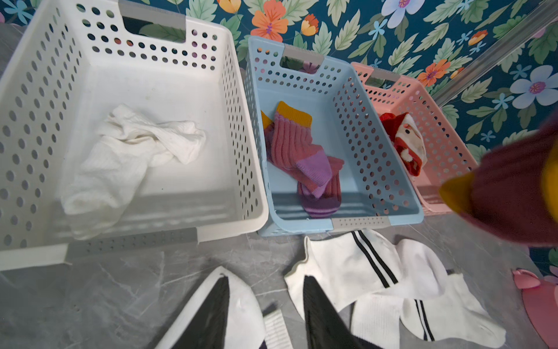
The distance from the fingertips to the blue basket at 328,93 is 0.41 meters.
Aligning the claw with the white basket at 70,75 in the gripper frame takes 0.25 meters to the left and 0.08 meters up.
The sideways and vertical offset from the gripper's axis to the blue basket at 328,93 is 0.13 meters to the right and 0.05 meters up.
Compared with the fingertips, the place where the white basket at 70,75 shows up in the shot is higher.
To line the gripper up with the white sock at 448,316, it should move 0.27 meters to the right and 0.22 meters down.
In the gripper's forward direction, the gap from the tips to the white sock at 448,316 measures 0.11 meters.
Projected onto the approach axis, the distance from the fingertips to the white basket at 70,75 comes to 0.20 meters.
